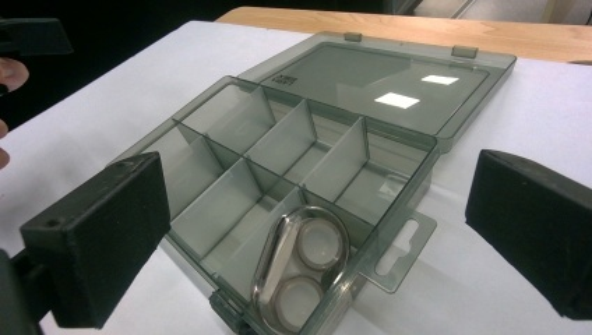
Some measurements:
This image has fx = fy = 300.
Looking through the camera, the surface at (172,270) is about 20.1 cm away.
The Euclidean distance from the surface at (162,110) to the surface at (247,272) measures 26.4 cm.
The distance from the camera to the surface at (247,272) is 15.4 cm.
Of the surface at (250,177) and the surface at (140,97), the one sitting further away is the surface at (140,97).
From where the picture was taken, the surface at (229,27) is about 47.0 cm away.
